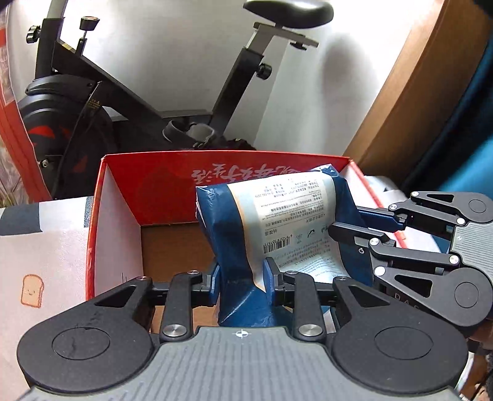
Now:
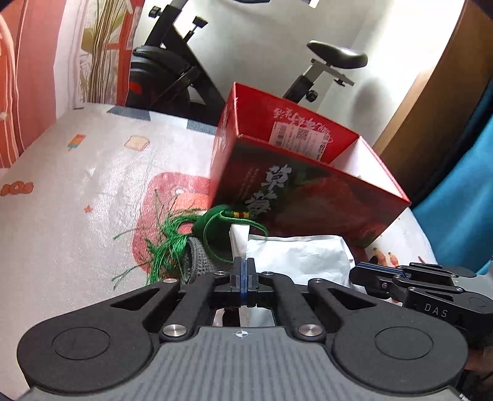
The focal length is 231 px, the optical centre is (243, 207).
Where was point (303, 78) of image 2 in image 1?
[248, 51]
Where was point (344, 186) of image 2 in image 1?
hidden
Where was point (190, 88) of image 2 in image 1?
[106, 108]
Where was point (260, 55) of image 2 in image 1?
[189, 32]
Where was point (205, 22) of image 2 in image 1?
[96, 20]
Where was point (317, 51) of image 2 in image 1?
[260, 12]
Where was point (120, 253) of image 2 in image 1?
out of view
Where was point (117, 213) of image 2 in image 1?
out of view
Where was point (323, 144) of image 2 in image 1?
hidden
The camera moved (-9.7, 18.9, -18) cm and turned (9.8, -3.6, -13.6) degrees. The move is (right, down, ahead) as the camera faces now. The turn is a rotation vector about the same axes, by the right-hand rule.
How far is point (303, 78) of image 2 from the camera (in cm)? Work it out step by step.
In image 1: (248, 51)
Lens distortion: too large to triangulate
Depth: about 78.7 cm
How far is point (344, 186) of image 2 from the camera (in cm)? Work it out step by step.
In image 1: hidden, so can't triangulate
Depth: about 28.1 cm
